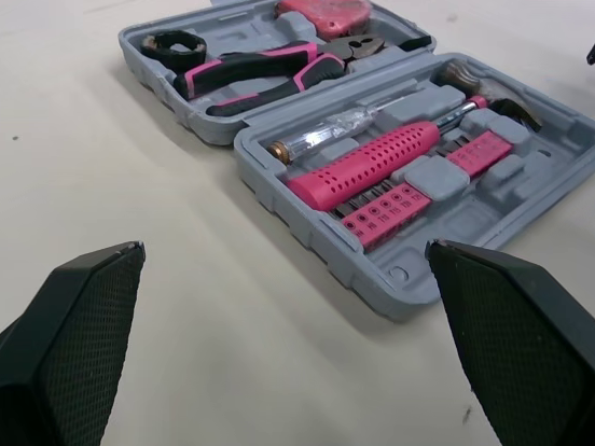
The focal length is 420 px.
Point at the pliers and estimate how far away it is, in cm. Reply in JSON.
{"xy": [312, 63], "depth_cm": 26.5}
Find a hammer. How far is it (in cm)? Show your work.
Pixel: (455, 73)
Edge pixels: (441, 67), (531, 111)
Span in the image = sqrt((531 - 441)**2 + (111 - 67)**2) = 100 px
Physical span ~ 6.3 cm
Depth = focal length * physical span / span in the image = 420 * 6.3 / 100 = 26.5 cm
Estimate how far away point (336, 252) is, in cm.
16.5
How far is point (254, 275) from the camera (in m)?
0.17
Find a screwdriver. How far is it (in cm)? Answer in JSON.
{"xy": [328, 185], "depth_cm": 19.2}
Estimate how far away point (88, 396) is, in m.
0.07
